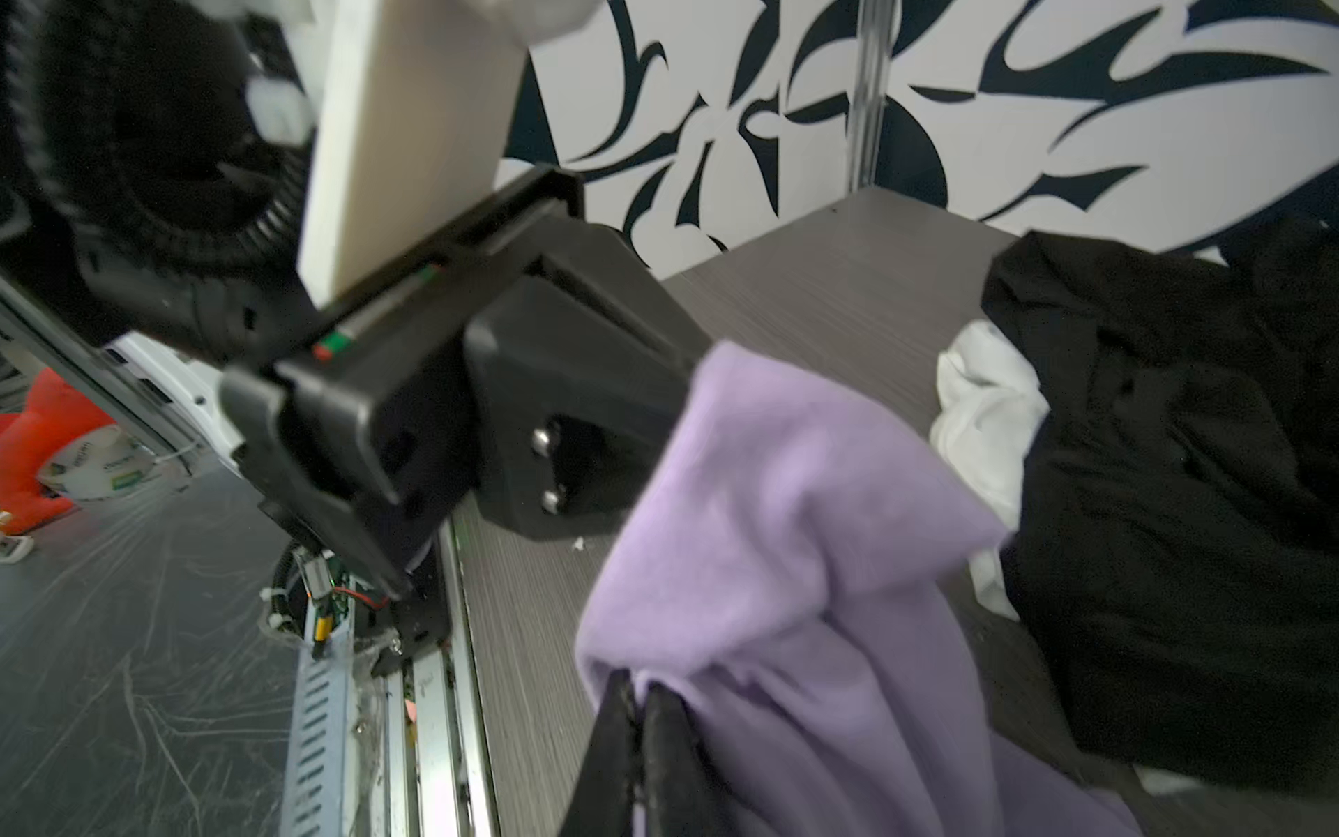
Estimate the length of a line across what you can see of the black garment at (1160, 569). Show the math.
Actual size ≈ 27.2 cm
Edges: (1160, 255), (1160, 766)
Size in the image = 766 − 255 = 511 px
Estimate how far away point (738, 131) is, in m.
0.663
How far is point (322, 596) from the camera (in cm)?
36.9
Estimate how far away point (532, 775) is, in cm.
28.7
